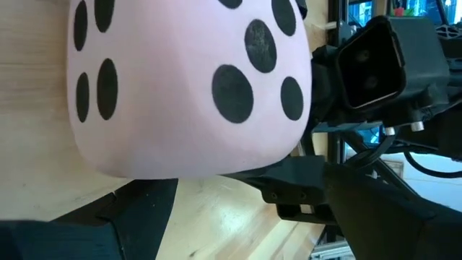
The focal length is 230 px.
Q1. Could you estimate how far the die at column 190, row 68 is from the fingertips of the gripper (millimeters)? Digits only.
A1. 64

